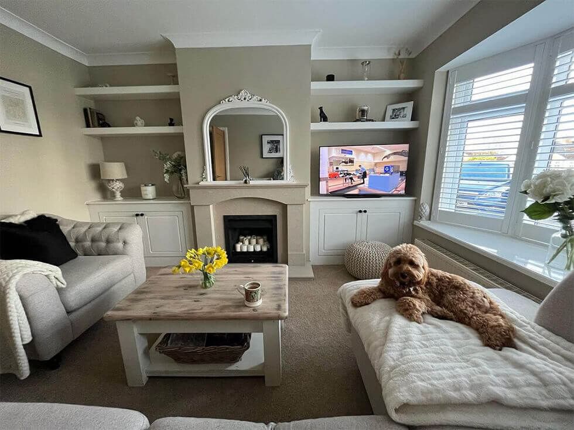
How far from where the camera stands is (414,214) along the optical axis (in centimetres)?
272

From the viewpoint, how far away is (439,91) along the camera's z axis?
2346 mm

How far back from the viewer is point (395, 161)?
2654 mm

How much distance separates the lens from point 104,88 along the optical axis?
8.37 feet

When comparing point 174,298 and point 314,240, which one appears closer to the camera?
point 174,298

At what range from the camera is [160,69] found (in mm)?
2768

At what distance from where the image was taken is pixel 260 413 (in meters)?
1.13

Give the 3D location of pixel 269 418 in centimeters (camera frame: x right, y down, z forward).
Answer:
(-9, 101, 111)

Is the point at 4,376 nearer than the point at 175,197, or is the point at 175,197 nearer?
the point at 4,376

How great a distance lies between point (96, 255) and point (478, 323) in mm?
2715

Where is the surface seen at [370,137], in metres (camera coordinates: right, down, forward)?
(1.09, -1.01, 2.92)

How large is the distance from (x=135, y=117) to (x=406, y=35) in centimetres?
331

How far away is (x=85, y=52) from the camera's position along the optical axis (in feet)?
8.68

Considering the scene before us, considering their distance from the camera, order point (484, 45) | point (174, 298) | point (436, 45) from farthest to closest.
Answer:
point (436, 45), point (484, 45), point (174, 298)

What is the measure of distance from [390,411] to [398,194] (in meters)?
2.50

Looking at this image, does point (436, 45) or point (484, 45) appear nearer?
point (484, 45)

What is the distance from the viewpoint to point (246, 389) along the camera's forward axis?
4.09ft

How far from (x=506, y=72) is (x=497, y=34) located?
35 centimetres

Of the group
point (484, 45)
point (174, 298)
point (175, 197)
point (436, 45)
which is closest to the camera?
point (174, 298)

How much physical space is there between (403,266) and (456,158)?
72.0 inches

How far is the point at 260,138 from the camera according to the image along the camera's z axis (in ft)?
8.62

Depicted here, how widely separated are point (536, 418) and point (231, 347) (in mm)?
1215

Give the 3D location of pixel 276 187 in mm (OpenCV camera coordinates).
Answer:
(-118, -318, 2570)
